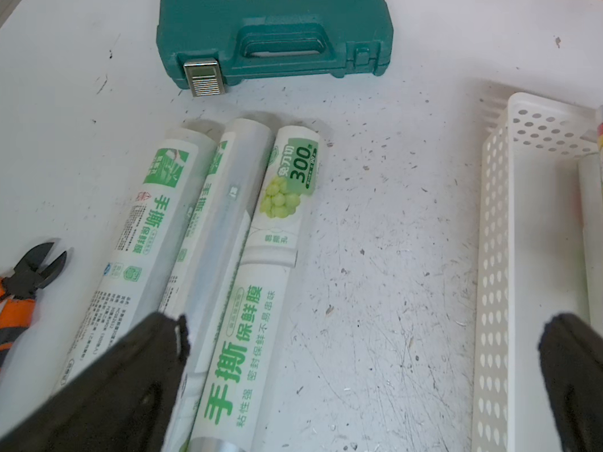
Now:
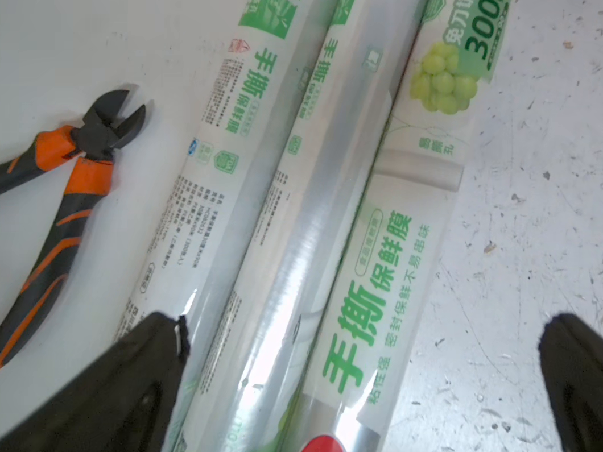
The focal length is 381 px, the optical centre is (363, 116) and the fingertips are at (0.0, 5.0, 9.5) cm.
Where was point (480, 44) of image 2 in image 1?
[300, 173]
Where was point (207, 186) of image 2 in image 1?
[118, 293]
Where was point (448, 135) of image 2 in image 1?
[283, 230]
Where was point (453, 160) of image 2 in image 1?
[288, 246]
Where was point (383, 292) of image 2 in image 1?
[245, 342]
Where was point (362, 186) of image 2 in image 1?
[231, 276]
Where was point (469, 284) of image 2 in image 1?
[318, 339]
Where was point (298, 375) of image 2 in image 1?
[188, 425]
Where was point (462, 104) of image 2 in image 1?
[291, 210]
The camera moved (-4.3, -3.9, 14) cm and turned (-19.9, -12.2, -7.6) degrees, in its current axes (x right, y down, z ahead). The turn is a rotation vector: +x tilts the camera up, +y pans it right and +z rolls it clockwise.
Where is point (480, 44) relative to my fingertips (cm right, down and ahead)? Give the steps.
In image 1: (300, 173)
Lens distortion: small
Corrected for the turn = (300, 173) rotated by (19.9, 12.2, 7.6) degrees = (384, 36)
Shift in x = 384 - 480 = -96 px
Pixels from centre = 384 - 363 = 21 px
Depth = (focal length · move right - pixels from centre · move ahead) / shift = (381 · (-4.3) - 21 · 14) / (-96) = (-1638.3 - 294) / (-96) = -1932.3 / (-96) = 20.1 cm
Right of the camera ≈ 6.2 cm
Down from the camera ≈ -3.6 cm
From the fingertips = (right, down, depth) - fingertips = (6.2, -3.6, 20.1) - (0.0, 5.0, 9.5) = (6.2, -8.6, 10.6) cm
Would closing now pinch that exact spot? no
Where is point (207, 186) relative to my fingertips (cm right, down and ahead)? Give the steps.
In image 1: (118, 293)
Lens distortion: small, but non-square pixels can throw off triangulation
Estimated depth ≈ 18.6 cm
Right of the camera ≈ -7.6 cm
Down from the camera ≈ 3.2 cm
From the fingertips = (right, down, depth) - fingertips = (-7.6, 3.2, 18.6) - (0.0, 5.0, 9.5) = (-7.6, -1.8, 9.1) cm
Would closing now pinch that exact spot? no
